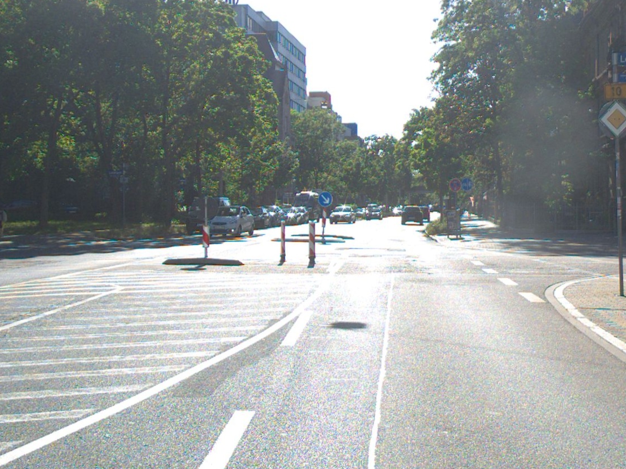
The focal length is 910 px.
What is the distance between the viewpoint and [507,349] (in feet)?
30.9

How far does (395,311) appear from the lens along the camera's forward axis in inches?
503

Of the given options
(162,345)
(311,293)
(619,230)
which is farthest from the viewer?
(619,230)

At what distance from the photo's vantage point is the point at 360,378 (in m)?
7.95

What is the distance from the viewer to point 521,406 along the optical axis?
22.5 feet

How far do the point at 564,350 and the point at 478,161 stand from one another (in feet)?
177

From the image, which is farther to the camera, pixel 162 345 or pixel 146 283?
pixel 146 283

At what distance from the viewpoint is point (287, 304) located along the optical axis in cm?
1345

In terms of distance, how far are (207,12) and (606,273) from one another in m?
33.7

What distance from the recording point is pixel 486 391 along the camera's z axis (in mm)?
7379

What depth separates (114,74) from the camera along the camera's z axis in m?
44.0

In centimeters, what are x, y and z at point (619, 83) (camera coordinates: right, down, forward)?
(1605, -753, 4626)

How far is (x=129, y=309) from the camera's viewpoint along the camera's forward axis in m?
13.0

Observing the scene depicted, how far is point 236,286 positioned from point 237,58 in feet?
106

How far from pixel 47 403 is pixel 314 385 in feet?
6.79

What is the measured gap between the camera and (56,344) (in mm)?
9823

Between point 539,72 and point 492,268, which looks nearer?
point 492,268

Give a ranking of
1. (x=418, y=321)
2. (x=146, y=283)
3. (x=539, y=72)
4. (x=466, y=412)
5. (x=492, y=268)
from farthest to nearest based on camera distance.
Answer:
(x=539, y=72) → (x=492, y=268) → (x=146, y=283) → (x=418, y=321) → (x=466, y=412)

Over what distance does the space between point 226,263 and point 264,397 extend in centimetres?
1517

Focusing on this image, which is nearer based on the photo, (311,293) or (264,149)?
(311,293)

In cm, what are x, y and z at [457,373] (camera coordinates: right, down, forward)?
(130, 119, 813)

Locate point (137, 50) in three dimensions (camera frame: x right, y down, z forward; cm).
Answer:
(-827, -831, 4387)

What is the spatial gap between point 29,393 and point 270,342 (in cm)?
309
